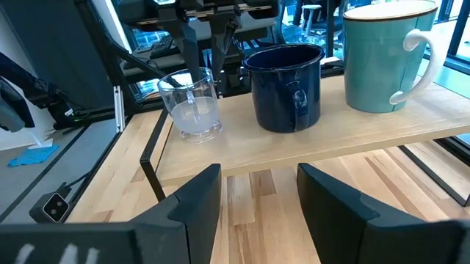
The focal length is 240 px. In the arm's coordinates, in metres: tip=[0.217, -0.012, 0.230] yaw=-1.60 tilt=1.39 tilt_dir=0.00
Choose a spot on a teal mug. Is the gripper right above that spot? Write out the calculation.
Teal mug: at (387, 26)
Going straight down, the gripper lands: below the image
Offset right in the image ≈ 0.150 m
Offset up in the image ≈ 0.185 m
Image right, in the arm's axes = (cos(yaw), sin(yaw)) = (cos(-1.60), sin(-1.60)) = (-0.029, -1.000)
Image up, in the arm's axes = (-sin(yaw), cos(yaw)) = (1.000, -0.029)
Move = offset right × image right + offset up × image up = 0.150 × (-0.029, -1.000) + 0.185 × (1.000, -0.029) = (0.181, -0.155) m
New position = tip + move = (0.217, -0.012) + (0.181, -0.155) = (0.398, -0.167) m
Length of the move = √(0.181² + (-0.155)²) = 0.238 m
Lined up (within 0.02 m)? 0.238 ≥ 0.02, so no
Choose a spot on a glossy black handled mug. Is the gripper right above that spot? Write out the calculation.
Glossy black handled mug: at (283, 74)
Going straight down, the gripper lands: below the image
Offset right in the image ≈ 0.036 m
Offset up in the image ≈ 0.172 m
Image right, in the arm's axes = (cos(yaw), sin(yaw)) = (cos(-1.60), sin(-1.60)) = (-0.029, -1.000)
Image up, in the arm's axes = (-sin(yaw), cos(yaw)) = (1.000, -0.029)
Move = offset right × image right + offset up × image up = 0.036 × (-0.029, -1.000) + 0.172 × (1.000, -0.029) = (0.171, -0.041) m
New position = tip + move = (0.217, -0.012) + (0.171, -0.041) = (0.388, -0.053) m
Length of the move = √(0.171² + (-0.041)²) = 0.176 m
Lined up (within 0.02 m)? 0.176 ≥ 0.02, so no
